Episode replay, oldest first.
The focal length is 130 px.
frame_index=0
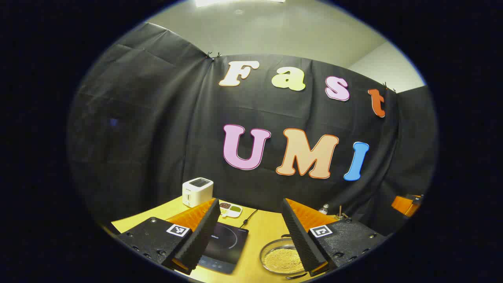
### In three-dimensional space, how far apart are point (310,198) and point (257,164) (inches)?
It comes to 16.8 inches.

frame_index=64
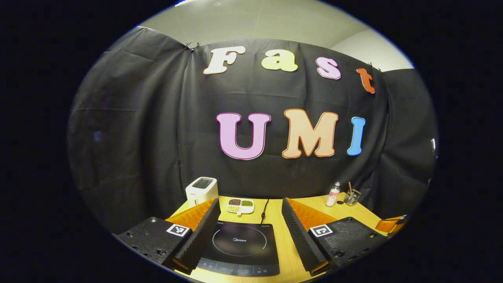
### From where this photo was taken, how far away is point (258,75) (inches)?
About 25.3 inches from the camera.

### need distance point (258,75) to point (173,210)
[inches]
My estimate is 45.9 inches.

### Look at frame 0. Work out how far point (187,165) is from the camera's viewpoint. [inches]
I'd say 32.2 inches.

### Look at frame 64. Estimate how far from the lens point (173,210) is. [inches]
About 25.4 inches.

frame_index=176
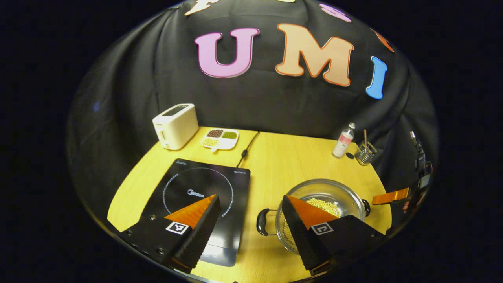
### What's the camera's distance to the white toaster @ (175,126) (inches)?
Around 16.9 inches.

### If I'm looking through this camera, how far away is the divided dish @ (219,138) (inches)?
Roughly 21.3 inches from the viewpoint.

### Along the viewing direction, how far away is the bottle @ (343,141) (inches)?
It's 16.2 inches away.

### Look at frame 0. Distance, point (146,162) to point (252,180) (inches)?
Best guess: 27.4 inches.

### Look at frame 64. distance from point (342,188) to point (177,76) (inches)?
About 58.4 inches.

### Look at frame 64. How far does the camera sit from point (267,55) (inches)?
Estimated at 24.3 inches.

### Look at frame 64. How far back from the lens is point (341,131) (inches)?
24.8 inches or so.

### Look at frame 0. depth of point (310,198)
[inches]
Its depth is about 26.2 inches.

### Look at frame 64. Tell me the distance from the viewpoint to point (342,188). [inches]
The depth is 26.6 inches.

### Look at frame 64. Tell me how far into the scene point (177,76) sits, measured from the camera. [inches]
About 25.7 inches from the camera.

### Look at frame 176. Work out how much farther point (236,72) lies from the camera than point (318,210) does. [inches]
Approximately 14.0 inches.

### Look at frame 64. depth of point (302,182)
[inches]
27.5 inches from the camera.

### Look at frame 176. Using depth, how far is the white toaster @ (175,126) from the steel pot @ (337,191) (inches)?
Around 24.0 inches.

